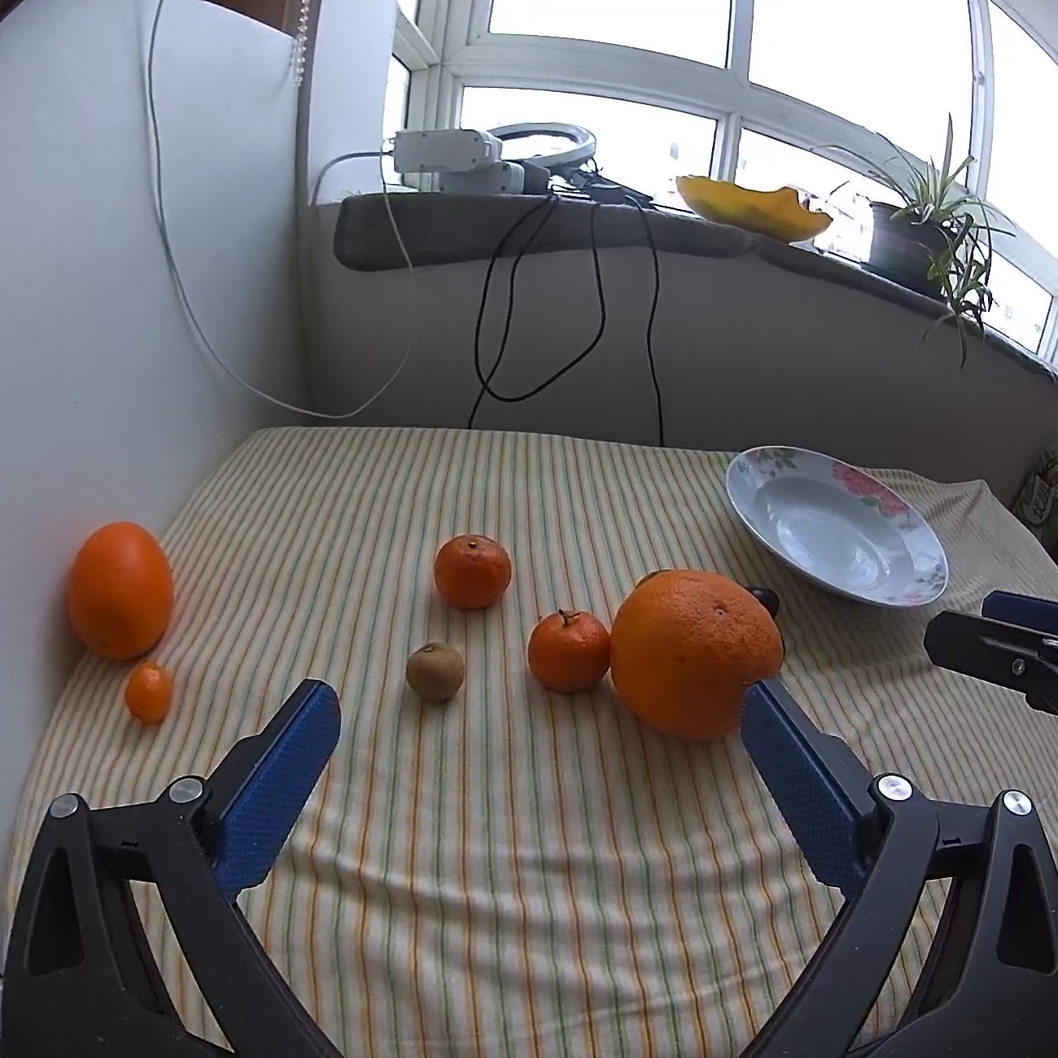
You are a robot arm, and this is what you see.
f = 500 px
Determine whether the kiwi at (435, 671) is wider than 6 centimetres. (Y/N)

N

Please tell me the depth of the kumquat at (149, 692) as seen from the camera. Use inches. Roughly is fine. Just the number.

7

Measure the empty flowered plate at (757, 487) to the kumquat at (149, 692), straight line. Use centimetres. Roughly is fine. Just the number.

39

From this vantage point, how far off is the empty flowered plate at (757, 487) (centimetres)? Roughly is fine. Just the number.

34

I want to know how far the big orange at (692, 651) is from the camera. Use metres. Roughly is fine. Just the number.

0.18

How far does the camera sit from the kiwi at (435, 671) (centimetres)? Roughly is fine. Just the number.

20

